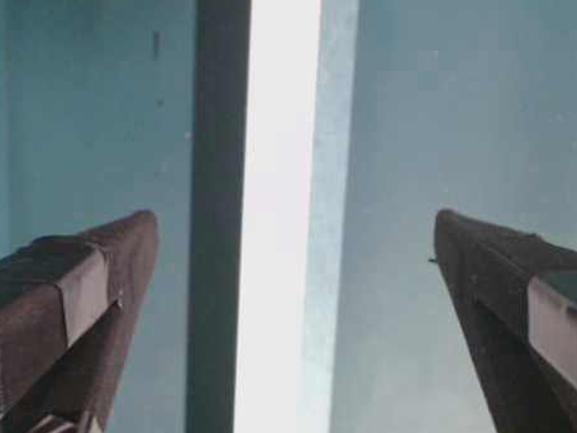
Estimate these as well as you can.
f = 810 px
What distance is the board at pixel (279, 180) from the camera at? Answer in a sentence.
From the lens, the board at pixel (279, 180) is about 23.3 centimeters away.
Along the viewing direction, how far away is point (261, 131)? Answer in a sentence.
As far as I can tell, point (261, 131) is 23.0 centimeters from the camera.
Camera distance of point (90, 46)? Answer in a sentence.
Point (90, 46) appears at a camera distance of 22.4 centimeters.
what is distance between point (368, 424) and the board at pixel (279, 180)
Answer in a sentence.
As the crow flies, point (368, 424) to the board at pixel (279, 180) is 8.2 centimeters.
For this image, determine the depth of point (299, 18). Answer in a sentence.
The picture puts point (299, 18) at a depth of 22.3 centimeters.
Estimate the distance from the camera to point (316, 44). Answer in a sentence.
The distance from the camera to point (316, 44) comes out to 22.4 centimeters.
What distance is point (290, 169) from the camera at? Answer in a sentence.
From the viewpoint of this photo, point (290, 169) is 23.2 centimeters away.
What's the distance to point (368, 424) from the camera position? Answer in a sentence.
The picture puts point (368, 424) at a depth of 25.2 centimeters.
